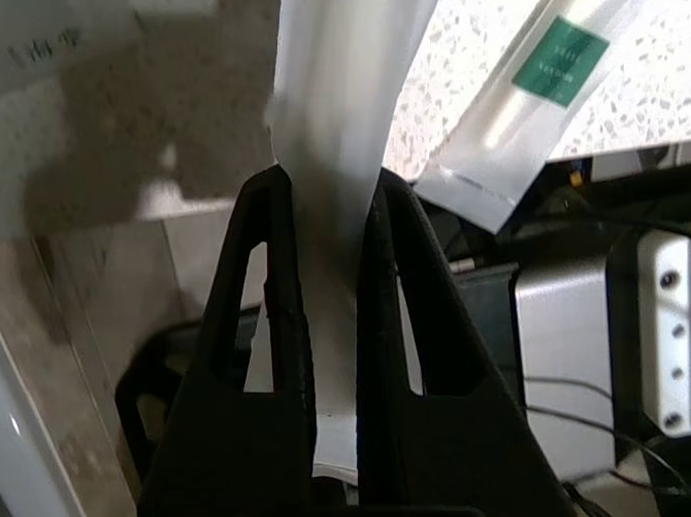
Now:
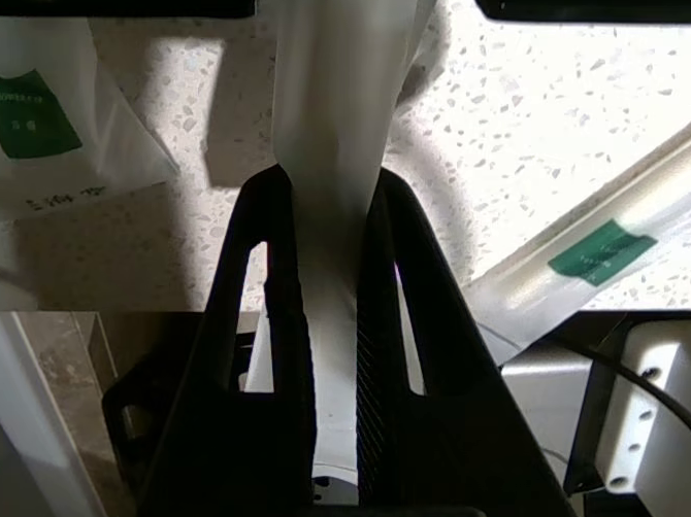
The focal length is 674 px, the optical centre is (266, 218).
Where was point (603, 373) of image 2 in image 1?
[623, 292]
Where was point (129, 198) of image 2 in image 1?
[107, 71]
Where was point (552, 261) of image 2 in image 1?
[515, 77]
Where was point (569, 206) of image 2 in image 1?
[518, 24]
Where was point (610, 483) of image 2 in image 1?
[664, 424]
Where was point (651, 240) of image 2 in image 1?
[602, 42]
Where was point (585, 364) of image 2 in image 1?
[598, 275]
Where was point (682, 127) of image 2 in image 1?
out of view
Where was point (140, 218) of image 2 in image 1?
[121, 97]
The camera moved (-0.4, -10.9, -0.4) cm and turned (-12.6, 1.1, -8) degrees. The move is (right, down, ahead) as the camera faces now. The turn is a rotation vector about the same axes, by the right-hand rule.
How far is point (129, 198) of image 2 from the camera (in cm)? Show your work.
Same point in image 1: (107, 71)
Lens distortion: small
Without the rotation = (107, 71) rotated by (12.6, -1.1, 8) degrees = (115, -120)
Disparity in y = -120 − 198 = -318 px
Pixels from centre = -120 − 218 = -338 px
Depth = (focal length × move down − pixels from centre × move ahead) / disparity = (674 × (-10.9) − (-338) × (-0.4)) / (-318) = (-7346.6 − 135.2) / (-318) = -7481.8 / (-318) = 23.5 cm
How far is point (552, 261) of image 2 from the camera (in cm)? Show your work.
Same point in image 1: (515, 77)
Lens distortion: small
Without the rotation = (515, 77) rotated by (12.6, -1.1, 8) degrees = (546, -47)
Disparity in y = -47 − 261 = -308 px
Pixels from centre = -47 − 218 = -265 px
Depth = (focal length × move down − pixels from centre × move ahead) / disparity = (674 × (-10.9) − (-265) × (-0.4)) / (-308) = (-7346.6 − 106) / (-308) = -7452.6 / (-308) = 24.2 cm
